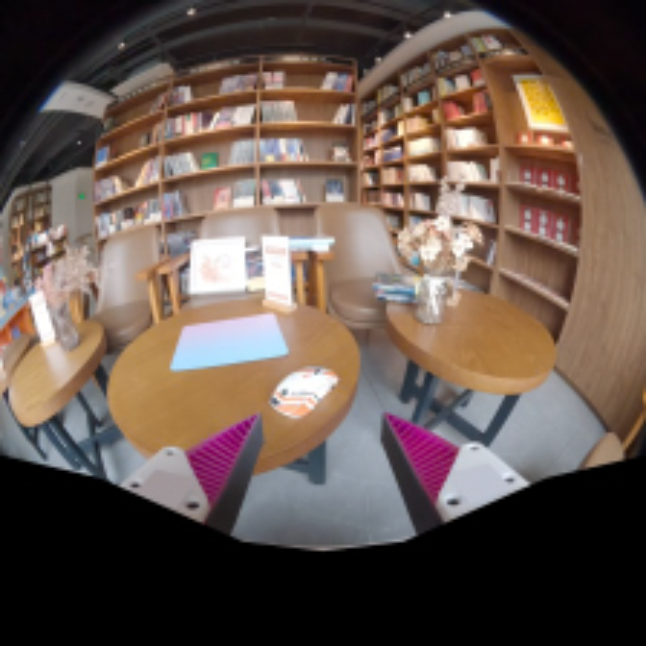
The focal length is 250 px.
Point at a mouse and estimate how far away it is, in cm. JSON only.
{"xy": [304, 390], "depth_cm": 38.0}
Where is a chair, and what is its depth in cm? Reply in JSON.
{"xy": [157, 298], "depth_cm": 93.7}
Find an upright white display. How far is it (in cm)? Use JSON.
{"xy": [220, 266], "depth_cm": 115.3}
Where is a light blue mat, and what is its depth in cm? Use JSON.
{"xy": [229, 341], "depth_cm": 55.5}
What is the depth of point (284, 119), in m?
1.532
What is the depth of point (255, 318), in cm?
66.5
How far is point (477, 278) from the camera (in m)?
2.081
